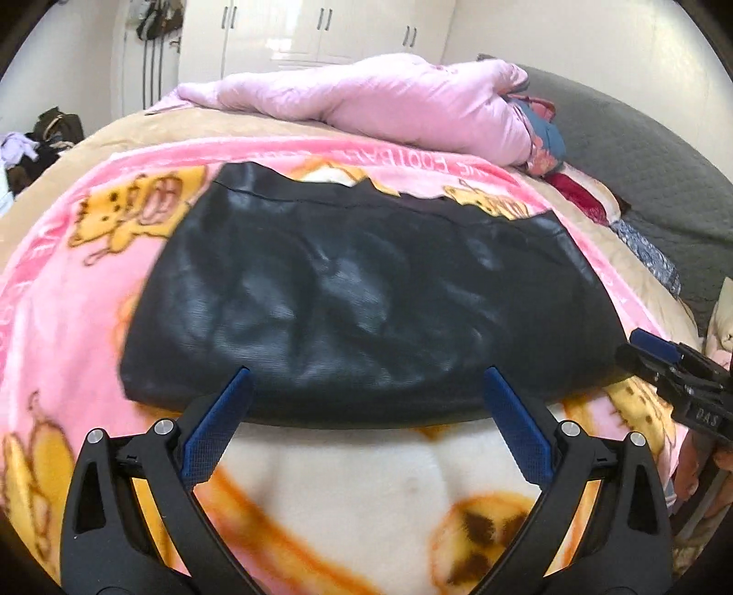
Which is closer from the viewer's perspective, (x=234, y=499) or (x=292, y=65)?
(x=234, y=499)

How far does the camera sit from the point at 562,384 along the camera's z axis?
0.170 m

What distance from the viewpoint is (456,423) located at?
170mm

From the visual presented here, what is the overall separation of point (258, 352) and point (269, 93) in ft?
3.036

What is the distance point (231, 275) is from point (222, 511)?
0.487 feet

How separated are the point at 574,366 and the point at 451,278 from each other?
131 mm

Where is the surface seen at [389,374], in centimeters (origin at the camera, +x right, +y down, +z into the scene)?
(1.3, 4.6, 15.3)

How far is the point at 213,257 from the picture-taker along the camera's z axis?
0.593ft

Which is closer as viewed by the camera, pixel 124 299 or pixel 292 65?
pixel 124 299

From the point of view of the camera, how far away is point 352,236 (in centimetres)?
23.0

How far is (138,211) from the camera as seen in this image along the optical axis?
0.268m

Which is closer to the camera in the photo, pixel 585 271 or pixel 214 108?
pixel 585 271

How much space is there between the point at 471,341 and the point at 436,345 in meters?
0.029

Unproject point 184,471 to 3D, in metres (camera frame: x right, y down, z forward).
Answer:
(-0.048, 0.048, 0.052)

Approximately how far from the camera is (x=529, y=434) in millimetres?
69

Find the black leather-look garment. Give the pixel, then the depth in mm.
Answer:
(367, 302), 188 mm

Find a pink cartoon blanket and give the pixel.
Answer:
[69,293]

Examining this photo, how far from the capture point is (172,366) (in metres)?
0.127

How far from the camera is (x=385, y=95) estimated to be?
0.616 m
